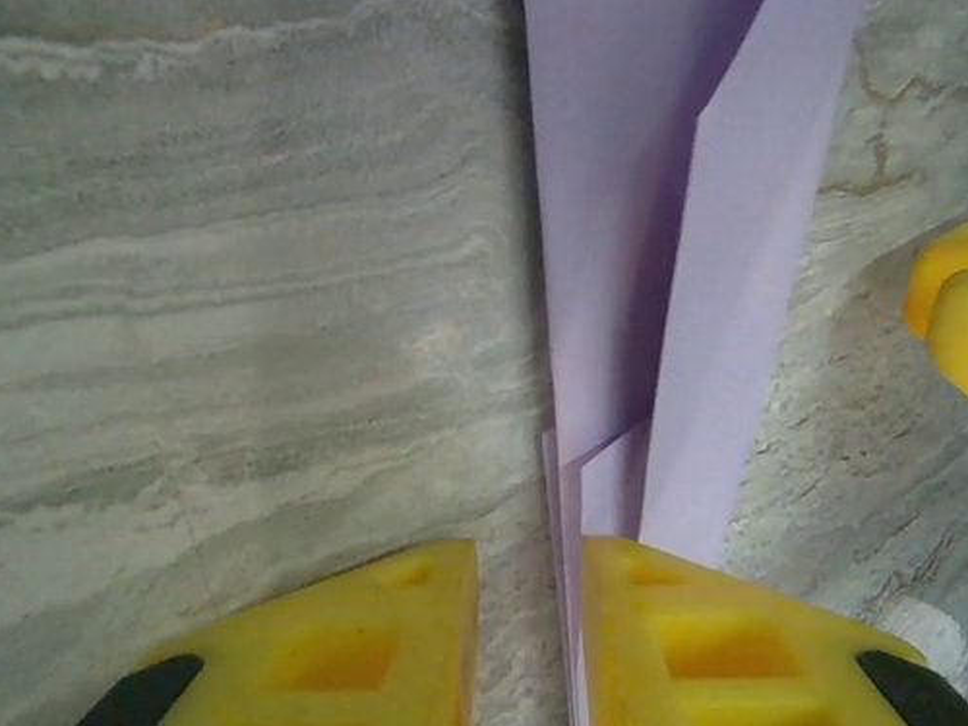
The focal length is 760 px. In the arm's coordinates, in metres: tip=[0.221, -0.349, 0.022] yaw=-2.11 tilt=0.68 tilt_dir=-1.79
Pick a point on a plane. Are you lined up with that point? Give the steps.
Plane: pixel (661, 119)
Where the gripper would land if it went straight down: (491, 552)
Offset right in the picture ~ 0.027 m
Offset up in the picture ~ 0.055 m
Picture right, in the arm's axes = (cos(yaw), sin(yaw)) = (cos(-2.11), sin(-2.11)) = (-0.513, -0.858)
Picture up, in the arm's axes = (-sin(yaw), cos(yaw)) = (0.858, -0.513)
Move = offset right * picture right + offset up * picture up = 0.027 * (-0.513, -0.858) + 0.055 * (0.858, -0.513) = (0.033, -0.051) m
Goal = tip + move = (0.221, -0.349) + (0.033, -0.051) = (0.254, -0.400) m
Distance to move = sqrt(0.033**2 + (-0.051)**2) = 0.061 m
Lined up (within 0.02 m)? 0.061 >= 0.02, so no
